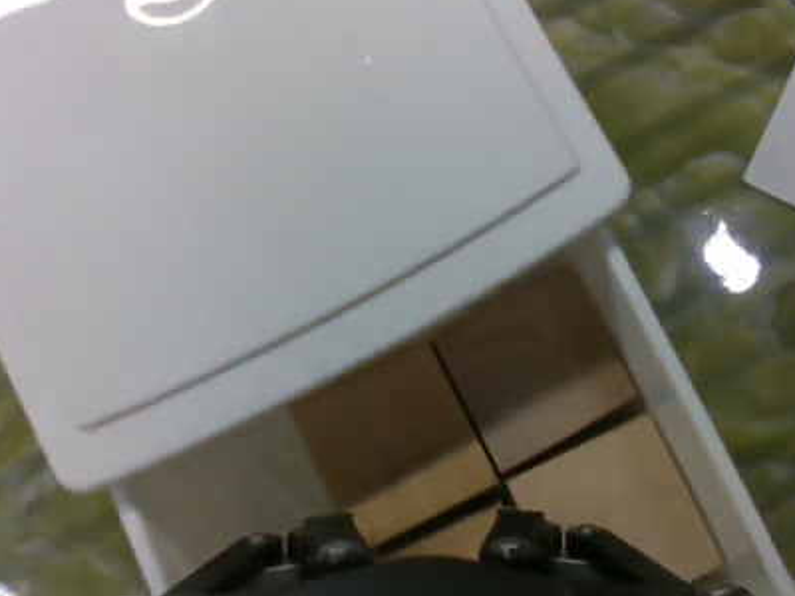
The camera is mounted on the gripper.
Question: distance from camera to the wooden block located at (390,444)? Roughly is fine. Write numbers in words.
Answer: eleven inches

